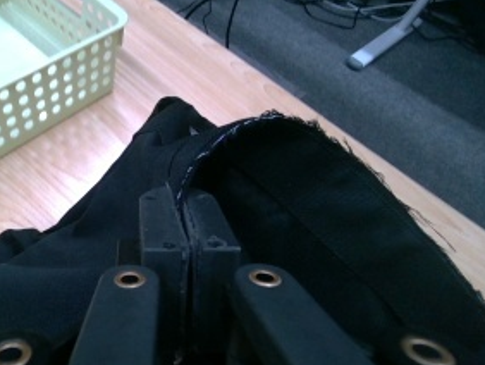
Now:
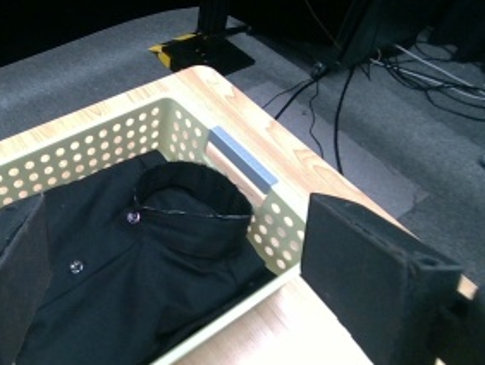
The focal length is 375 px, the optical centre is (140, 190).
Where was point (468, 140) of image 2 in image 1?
[338, 45]
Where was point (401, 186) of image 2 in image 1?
[283, 88]
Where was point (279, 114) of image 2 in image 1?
hidden
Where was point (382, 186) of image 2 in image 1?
hidden
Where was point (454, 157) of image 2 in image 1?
[327, 60]
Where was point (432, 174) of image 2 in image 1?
[309, 76]
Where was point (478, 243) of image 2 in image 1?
[343, 129]
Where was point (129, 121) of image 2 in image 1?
out of view
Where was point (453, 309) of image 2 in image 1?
on the gripper
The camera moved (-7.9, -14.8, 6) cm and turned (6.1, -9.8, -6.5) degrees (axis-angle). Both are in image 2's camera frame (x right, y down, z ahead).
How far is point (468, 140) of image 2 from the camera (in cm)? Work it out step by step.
Same point in image 1: (338, 45)
Lens distortion: small
Corrected for the turn = (338, 45) rotated by (-6.1, 9.8, 6.5) degrees = (435, 104)
Shift in y = 104 − 140 = -36 px
Pixels from centre = 104 − 190 = -86 px
Depth = (focal length × move down − pixels from centre × move ahead) / shift = (375 × (-14.8) − (-86) × 6) / (-36) = (-5550 − (-516)) / (-36) = -5034 / (-36) = 139.8 cm
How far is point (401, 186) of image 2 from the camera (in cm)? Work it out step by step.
Same point in image 1: (283, 88)
Lens distortion: small
Corrected for the turn = (283, 88) rotated by (-6.1, 9.8, 6.5) degrees = (368, 144)
Shift in y = 144 − 186 = -42 px
Pixels from centre = 144 − 190 = -46 px
Depth = (focal length × move down − pixels from centre × move ahead) / shift = (375 × (-14.8) − (-46) × 6) / (-42) = (-5550 − (-276)) / (-42) = -5274 / (-42) = 125.6 cm
